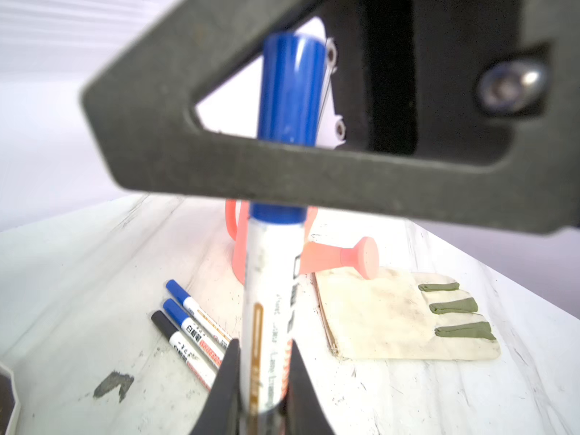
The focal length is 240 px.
Prompt: Please report the distance between the lens and the pink watering can near (362,259). No need to be exact.
Response: Approximately 0.26m.

Prompt: Which is the more faraway one, the spot at (141,336) or the spot at (166,297)?
Response: The spot at (166,297).

Prompt: Is the spot at (106,366) less than 0.41m away from where the picture was taken? Answer yes or no.
Response: Yes.

Prompt: What's the camera depth reading for the spot at (12,369)? No need to be exact.
Response: Approximately 0.20m.

Prompt: Tell me how far into the scene the spot at (0,44) sits, measured from the camera. No need to be exact.
Response: Approximately 0.22m.

